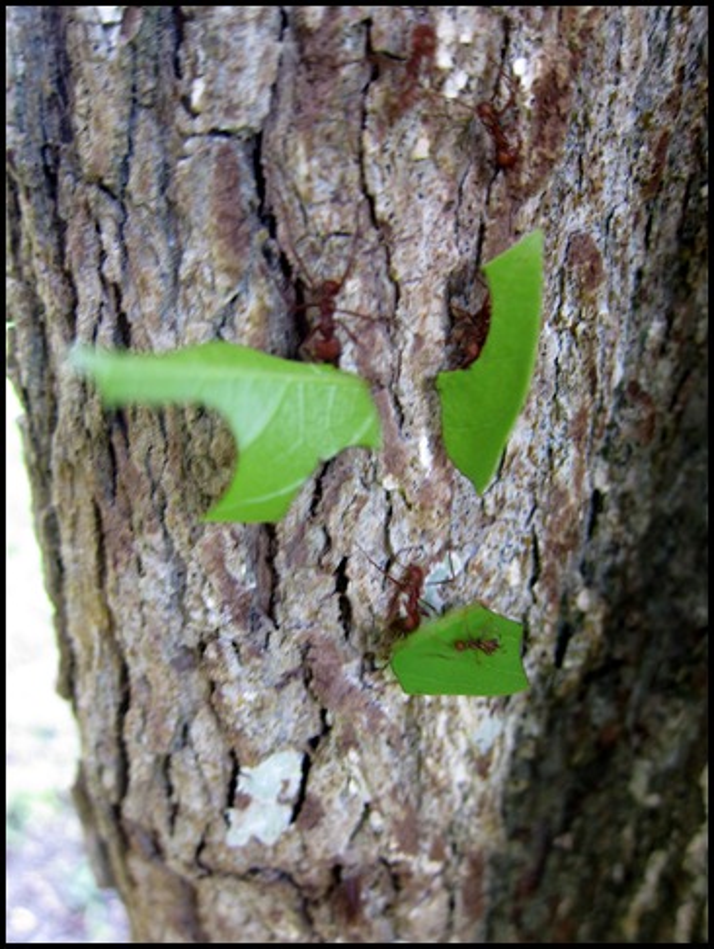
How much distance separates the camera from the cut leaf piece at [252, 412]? 0.102 metres.
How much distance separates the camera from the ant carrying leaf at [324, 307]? 0.112 metres.
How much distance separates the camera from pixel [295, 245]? 0.112 metres.
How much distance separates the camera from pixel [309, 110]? 0.109 metres.
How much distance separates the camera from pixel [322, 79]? 0.108 metres.
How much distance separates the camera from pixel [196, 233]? 0.112 metres.
